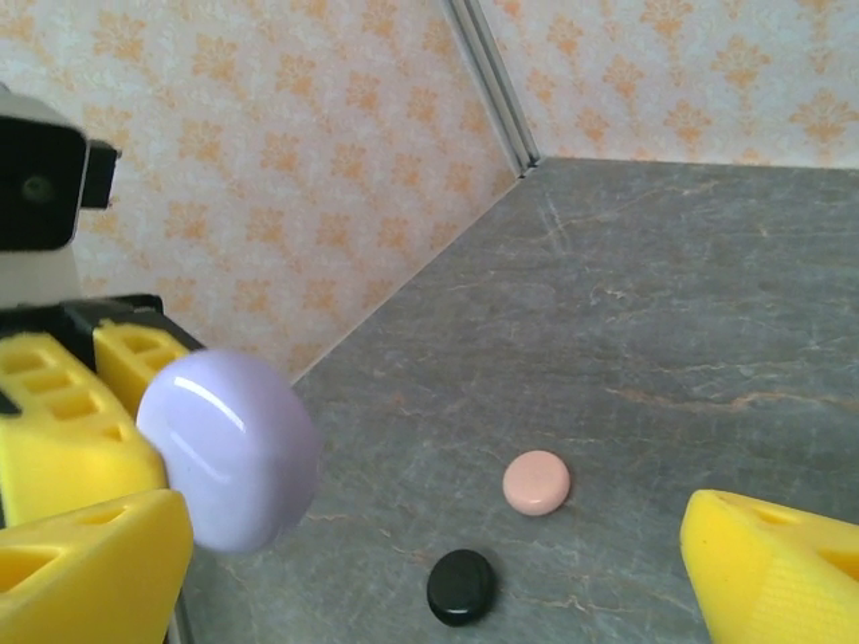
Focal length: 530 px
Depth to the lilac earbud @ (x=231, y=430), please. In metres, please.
I'd estimate 0.112 m.
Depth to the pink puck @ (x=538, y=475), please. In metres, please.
I'd estimate 0.381 m.
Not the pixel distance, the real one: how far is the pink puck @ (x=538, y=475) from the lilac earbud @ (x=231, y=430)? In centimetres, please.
30.8 cm
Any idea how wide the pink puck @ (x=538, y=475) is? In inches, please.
Something like 1.9 in.
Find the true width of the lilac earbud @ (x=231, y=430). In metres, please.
Roughly 0.035 m.
